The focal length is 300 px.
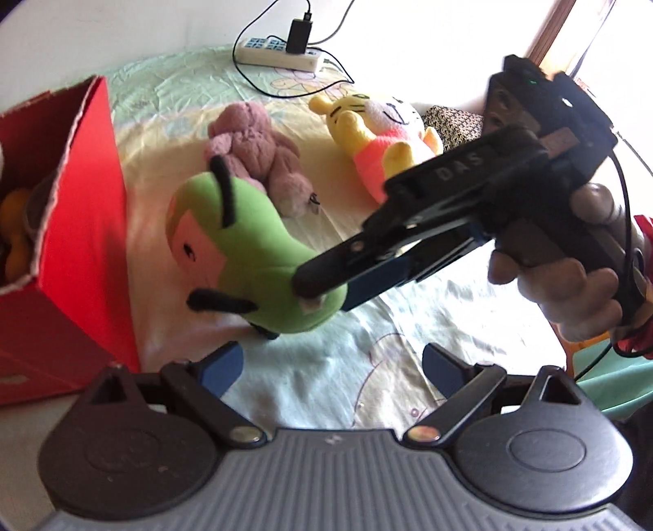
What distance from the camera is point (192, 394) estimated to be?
0.073 metres

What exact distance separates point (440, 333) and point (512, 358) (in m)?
0.087

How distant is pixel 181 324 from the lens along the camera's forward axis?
195 millimetres

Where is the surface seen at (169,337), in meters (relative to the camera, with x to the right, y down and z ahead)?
(-0.118, 0.047, 0.188)

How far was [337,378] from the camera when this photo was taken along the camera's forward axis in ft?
0.672

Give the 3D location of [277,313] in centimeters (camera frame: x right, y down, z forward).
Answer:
(-2.9, 2.1, 14.7)

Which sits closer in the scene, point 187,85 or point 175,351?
point 175,351

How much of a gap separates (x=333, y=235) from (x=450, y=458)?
23.8 centimetres

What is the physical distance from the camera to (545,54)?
0.771 metres

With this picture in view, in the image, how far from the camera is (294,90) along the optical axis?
0.425m

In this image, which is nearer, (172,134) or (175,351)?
(175,351)

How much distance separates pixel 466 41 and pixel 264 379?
1.081 metres

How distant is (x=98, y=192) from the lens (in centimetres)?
14.6

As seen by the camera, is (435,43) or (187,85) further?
(435,43)

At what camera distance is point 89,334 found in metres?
0.099

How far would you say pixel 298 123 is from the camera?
1.209 ft

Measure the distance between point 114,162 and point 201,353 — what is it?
6.92 inches
